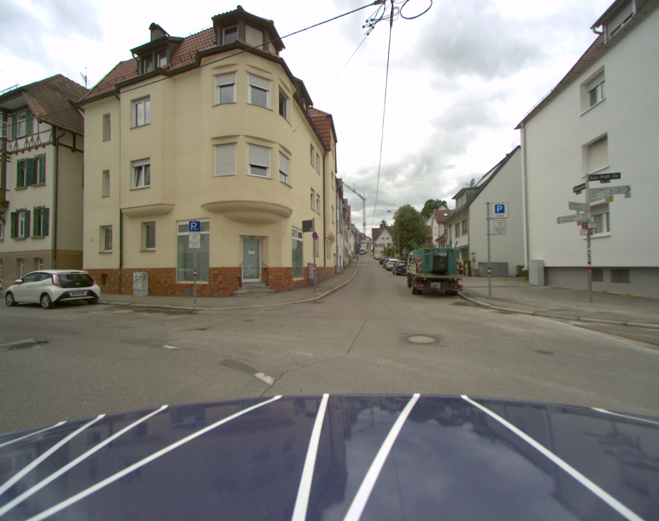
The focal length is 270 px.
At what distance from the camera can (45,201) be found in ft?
52.1

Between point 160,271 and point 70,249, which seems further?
point 70,249

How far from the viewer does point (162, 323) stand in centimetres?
798

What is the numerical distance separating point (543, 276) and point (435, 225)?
25278 millimetres

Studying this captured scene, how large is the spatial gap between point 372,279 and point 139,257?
18780 millimetres

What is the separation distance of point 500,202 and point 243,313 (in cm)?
2418

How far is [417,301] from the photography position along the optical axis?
12.4m

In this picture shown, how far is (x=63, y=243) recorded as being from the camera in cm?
1619

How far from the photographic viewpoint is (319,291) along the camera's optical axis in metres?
14.5

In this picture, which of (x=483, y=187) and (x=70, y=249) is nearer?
(x=70, y=249)

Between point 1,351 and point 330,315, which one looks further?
point 330,315

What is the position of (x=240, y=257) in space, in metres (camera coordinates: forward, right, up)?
(12.08, -4.03, 0.12)

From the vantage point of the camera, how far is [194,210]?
1210cm

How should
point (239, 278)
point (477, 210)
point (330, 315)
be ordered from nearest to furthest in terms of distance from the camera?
1. point (330, 315)
2. point (239, 278)
3. point (477, 210)

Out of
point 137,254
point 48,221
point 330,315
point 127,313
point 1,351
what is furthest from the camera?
point 48,221

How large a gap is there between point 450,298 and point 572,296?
507cm

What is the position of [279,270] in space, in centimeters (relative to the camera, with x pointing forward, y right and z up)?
(1272, -242, -48)

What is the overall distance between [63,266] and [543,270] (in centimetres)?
2776

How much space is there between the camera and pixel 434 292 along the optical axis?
11778mm

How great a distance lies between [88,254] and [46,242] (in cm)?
403

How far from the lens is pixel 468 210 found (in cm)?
2428

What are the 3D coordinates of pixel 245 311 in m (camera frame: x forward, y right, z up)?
(9.46, -2.99, -1.81)

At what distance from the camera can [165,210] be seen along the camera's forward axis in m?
12.4
